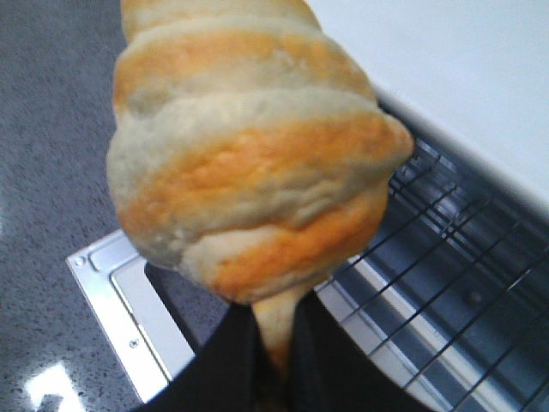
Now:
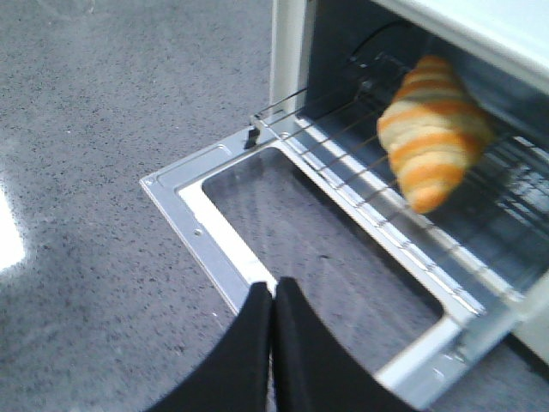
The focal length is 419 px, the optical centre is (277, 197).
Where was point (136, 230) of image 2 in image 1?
[65, 317]
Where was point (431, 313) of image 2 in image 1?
out of view
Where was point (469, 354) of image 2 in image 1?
out of view
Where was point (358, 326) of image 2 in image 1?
out of view
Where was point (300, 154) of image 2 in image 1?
hidden
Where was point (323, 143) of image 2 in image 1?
hidden
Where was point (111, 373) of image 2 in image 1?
out of view
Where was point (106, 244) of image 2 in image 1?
[26, 338]
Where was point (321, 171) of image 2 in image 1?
hidden
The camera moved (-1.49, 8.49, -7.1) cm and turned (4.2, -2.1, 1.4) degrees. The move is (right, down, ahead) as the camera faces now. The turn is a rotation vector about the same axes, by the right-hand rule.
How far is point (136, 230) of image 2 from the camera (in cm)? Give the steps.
In image 1: (65, 317)
Lens distortion: small
With the camera's turn undone = (65, 317) rotated by (-4.2, 2.1, -1.4) degrees = (82, 354)
Disparity in y = 354 - 230 = 124 px
Pixels from centre = 354 - 197 = 157 px
Depth = (focal length * move down - pixels from centre * move ahead) / disparity = (419 * 8.49 - 157 * (-7.1)) / 124 = (3557.31 - (-1114.7)) / 124 = 4672.01 / 124 = 37.7 cm
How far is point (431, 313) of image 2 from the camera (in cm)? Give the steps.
In image 1: out of view, so can't triangulate
Estimated depth ~ 33.8 cm
